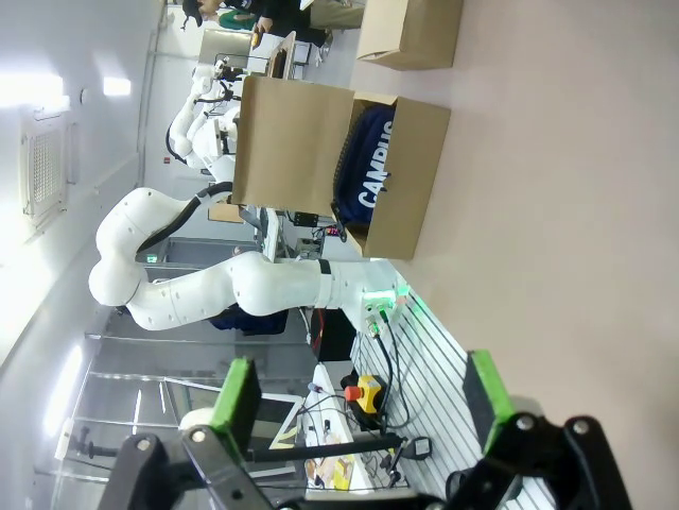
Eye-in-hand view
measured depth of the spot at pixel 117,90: 353.5 centimeters
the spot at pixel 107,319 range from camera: 360.2 centimeters
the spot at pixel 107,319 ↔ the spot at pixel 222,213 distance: 193.9 centimeters
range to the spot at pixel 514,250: 38.6 centimeters
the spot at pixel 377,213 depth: 56.0 centimeters
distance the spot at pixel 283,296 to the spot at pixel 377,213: 35.0 centimeters
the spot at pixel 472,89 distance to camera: 45.4 centimeters
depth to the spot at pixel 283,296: 82.3 centimeters
